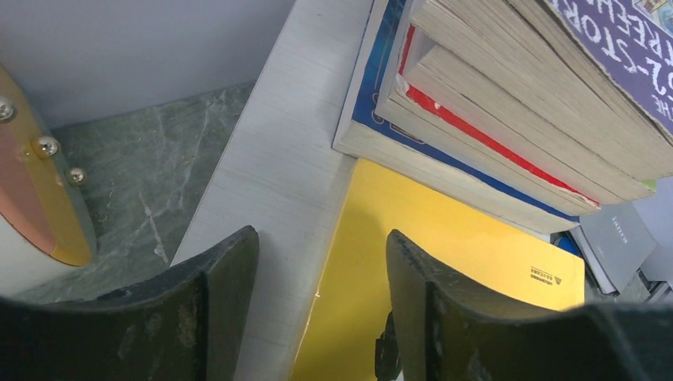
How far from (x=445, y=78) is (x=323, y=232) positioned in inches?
3.43

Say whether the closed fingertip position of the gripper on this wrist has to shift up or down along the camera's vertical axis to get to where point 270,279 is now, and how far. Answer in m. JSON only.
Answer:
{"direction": "down", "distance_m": 0.021}

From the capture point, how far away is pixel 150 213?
46.2 cm

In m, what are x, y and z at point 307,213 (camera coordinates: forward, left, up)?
(0.166, 0.014, -0.010)

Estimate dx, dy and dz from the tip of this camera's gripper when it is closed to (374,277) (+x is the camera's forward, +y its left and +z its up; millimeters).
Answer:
(2, -23, -20)

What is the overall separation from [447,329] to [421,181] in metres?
0.123

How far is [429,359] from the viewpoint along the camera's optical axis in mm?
79

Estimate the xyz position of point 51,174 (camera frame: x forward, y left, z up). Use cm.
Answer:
(32.9, 27.6, 1.8)

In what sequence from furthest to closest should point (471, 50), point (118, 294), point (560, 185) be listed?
1. point (560, 185)
2. point (471, 50)
3. point (118, 294)

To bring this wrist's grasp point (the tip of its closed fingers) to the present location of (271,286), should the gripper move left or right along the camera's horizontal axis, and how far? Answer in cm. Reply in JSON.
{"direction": "left", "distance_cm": 2.2}

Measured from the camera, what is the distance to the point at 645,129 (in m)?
0.126

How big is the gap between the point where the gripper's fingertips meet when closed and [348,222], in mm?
14

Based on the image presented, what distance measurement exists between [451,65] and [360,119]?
44 millimetres

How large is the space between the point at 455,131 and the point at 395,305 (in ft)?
0.265

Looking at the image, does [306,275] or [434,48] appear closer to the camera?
[434,48]

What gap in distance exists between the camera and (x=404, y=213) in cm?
16.7

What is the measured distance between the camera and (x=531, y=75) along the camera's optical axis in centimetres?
12.1

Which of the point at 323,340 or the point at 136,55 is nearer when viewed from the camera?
the point at 323,340

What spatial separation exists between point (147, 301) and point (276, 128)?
4.68 inches

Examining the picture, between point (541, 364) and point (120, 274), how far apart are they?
0.496m

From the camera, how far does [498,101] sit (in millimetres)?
138

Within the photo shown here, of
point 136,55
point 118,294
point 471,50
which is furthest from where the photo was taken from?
point 136,55

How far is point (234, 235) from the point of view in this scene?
0.421 ft

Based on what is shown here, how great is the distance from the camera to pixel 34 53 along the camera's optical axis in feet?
1.136

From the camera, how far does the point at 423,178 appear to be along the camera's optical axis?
0.181 meters

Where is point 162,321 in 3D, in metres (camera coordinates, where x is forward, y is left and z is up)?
(0.066, 0.033, -0.025)

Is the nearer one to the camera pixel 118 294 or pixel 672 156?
pixel 118 294
